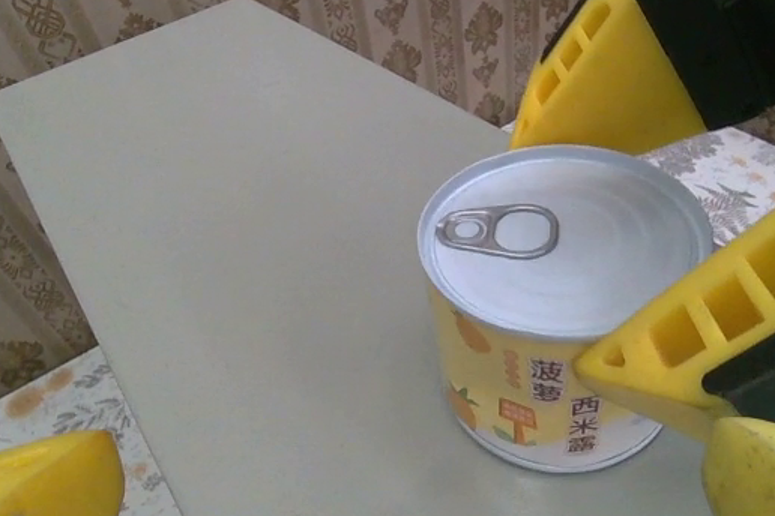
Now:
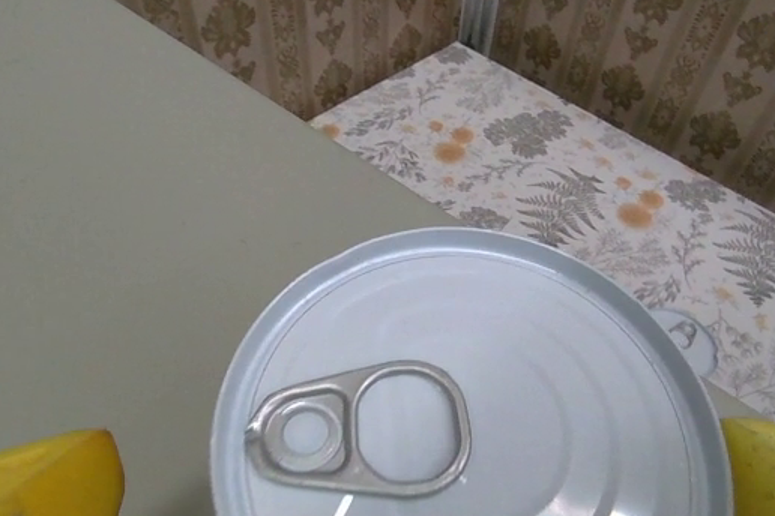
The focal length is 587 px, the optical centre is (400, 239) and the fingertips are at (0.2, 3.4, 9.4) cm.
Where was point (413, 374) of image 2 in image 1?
[531, 211]
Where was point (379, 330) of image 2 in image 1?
[514, 192]
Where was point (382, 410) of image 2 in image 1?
[511, 225]
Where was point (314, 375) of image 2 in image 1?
[475, 207]
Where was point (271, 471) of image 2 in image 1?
[447, 242]
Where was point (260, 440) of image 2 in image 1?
[442, 230]
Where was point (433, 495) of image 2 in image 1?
[536, 258]
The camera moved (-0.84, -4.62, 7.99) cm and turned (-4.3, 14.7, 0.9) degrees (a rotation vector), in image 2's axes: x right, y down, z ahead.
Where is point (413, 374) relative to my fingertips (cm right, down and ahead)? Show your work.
Same point in image 1: (531, 211)
Lens distortion: small
Corrected for the turn = (531, 211) rotated by (4.3, -14.7, -0.9) degrees = (378, 167)
Disparity in y = 167 - 374 = -207 px
Pixels from centre = 167 - 239 = -72 px
Depth = (focal length · move down - pixels from centre · move ahead) / disparity = (587 · (-4.62) - (-72) · 7.99) / (-207) = (-2711.94 - (-575.28)) / (-207) = -2136.66 / (-207) = 10.3 cm
Right of the camera = (x - centre x) · depth / focal length = (413 - 400) · 10.3 / 587 = 0.2 cm
Down from the camera = (y - centre y) · depth / focal length = (374 - 239) · 10.3 / 587 = 2.4 cm
From the fingertips = (right, down, depth) - fingertips = (0.2, 2.4, 10.3) - (0.2, 3.4, 9.4) = (0.0, -1.0, 0.9) cm
If I closed now, would that point be between the fingertips? maybe
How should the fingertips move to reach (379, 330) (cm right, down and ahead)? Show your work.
Same point in image 1: (514, 192)
Lens distortion: small
Corrected for the turn = (514, 192) rotated by (4.3, -14.7, -0.9) degrees = (361, 148)
Disparity in y = 148 - 330 = -182 px
Pixels from centre = 148 - 239 = -91 px
Depth = (focal length · move down - pixels from centre · move ahead) / disparity = (587 · (-4.62) - (-91) · 7.99) / (-182) = (-2711.94 - (-727.09)) / (-182) = -1984.85 / (-182) = 10.9 cm
Right of the camera = (x - centre x) · depth / focal length = (379 - 400) · 10.9 / 587 = -0.4 cm
Down from the camera = (y - centre y) · depth / focal length = (330 - 239) · 10.9 / 587 = 1.7 cm
From the fingertips = (right, down, depth) - fingertips = (-0.4, 1.7, 10.9) - (0.2, 3.4, 9.4) = (-0.6, -1.7, 1.5) cm
If I closed now, would that point be between the fingertips? no
